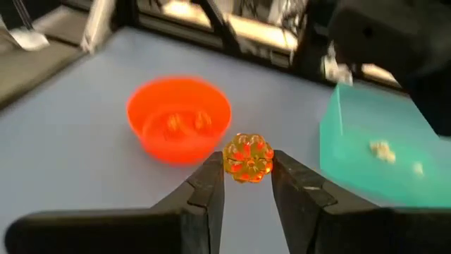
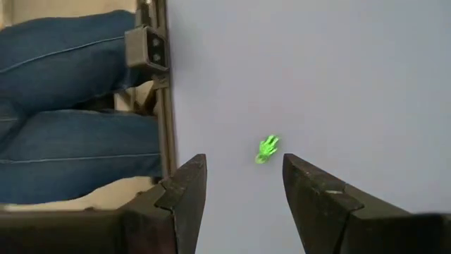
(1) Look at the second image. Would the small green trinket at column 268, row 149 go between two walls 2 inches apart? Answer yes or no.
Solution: yes
